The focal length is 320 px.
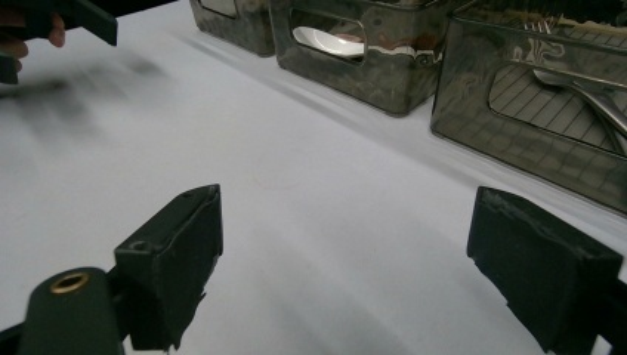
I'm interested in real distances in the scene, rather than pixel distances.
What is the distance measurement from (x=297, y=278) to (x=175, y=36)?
385 mm

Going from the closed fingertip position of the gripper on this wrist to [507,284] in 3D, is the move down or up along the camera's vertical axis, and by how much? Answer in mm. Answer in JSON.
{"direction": "down", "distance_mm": 20}

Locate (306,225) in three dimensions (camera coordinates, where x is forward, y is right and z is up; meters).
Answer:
(0.173, -0.004, -0.026)

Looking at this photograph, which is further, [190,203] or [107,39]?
[107,39]

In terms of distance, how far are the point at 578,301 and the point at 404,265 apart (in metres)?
0.090

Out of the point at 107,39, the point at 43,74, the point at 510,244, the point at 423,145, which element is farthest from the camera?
the point at 43,74

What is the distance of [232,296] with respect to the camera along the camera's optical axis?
14.6cm

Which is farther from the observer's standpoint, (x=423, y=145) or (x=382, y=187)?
(x=423, y=145)

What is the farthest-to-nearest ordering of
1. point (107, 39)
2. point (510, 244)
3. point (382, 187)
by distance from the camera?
point (107, 39), point (382, 187), point (510, 244)

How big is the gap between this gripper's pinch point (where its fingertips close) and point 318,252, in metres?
0.057

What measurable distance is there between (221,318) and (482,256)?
0.356 feet

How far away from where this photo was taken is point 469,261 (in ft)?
0.487

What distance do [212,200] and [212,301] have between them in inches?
3.24

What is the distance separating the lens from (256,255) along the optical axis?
0.529 feet

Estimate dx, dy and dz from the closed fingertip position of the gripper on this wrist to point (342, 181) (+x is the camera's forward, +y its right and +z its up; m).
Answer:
(0.082, 0.009, 0.004)

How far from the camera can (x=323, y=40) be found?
0.292 metres

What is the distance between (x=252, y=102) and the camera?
271mm

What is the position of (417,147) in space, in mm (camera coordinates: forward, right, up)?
(210, 68, 20)

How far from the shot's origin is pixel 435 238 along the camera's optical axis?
15.9cm

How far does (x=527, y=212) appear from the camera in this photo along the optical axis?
0.247 ft

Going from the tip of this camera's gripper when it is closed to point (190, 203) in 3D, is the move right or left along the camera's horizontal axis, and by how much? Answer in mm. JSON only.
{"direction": "left", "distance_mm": 39}

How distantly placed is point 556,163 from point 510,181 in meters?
0.023

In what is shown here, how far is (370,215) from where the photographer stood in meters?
0.173

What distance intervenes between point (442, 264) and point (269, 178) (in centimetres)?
11.0

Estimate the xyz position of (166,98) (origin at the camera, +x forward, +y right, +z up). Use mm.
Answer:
(291, -134, 72)

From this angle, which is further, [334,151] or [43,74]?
[43,74]

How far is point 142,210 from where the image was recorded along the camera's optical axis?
0.629ft
